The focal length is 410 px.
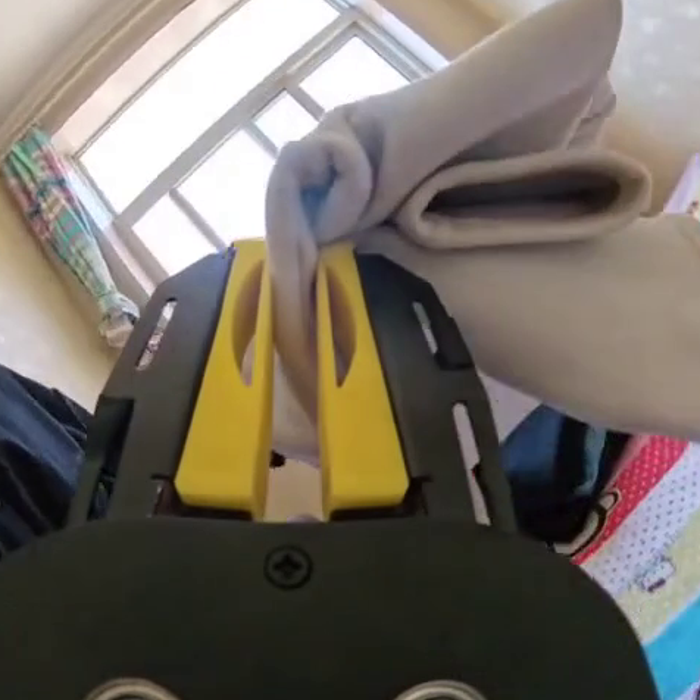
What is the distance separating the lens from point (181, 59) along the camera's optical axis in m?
1.772

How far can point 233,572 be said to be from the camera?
0.166ft

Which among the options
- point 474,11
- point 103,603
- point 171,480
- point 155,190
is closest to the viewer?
point 103,603

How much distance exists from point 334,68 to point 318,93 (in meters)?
0.163

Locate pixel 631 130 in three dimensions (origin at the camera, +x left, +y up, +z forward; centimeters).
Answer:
(-118.2, 79.1, 130.9)

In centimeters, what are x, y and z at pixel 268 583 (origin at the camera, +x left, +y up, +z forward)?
(1.0, -3.1, 5.1)

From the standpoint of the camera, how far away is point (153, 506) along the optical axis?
60mm

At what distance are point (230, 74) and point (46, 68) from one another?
104.6 cm

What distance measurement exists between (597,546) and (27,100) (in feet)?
9.229

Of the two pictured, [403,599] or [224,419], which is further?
[224,419]

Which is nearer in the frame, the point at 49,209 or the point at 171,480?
the point at 171,480

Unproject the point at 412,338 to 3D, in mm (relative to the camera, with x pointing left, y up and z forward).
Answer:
(-13, 2, 89)

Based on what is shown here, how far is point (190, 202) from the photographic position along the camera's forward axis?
1.860 metres

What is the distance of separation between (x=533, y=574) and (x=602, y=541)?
750mm

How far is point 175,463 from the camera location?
0.066 metres

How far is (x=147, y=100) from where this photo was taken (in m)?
1.816

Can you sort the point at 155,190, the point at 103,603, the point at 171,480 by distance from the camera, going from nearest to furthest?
1. the point at 103,603
2. the point at 171,480
3. the point at 155,190

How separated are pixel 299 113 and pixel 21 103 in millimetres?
1576

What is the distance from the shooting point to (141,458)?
0.065 m

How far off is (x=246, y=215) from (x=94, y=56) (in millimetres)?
1210

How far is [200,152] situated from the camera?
180.4cm

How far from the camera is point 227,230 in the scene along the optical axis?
73.32 inches

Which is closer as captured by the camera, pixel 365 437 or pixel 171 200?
pixel 365 437
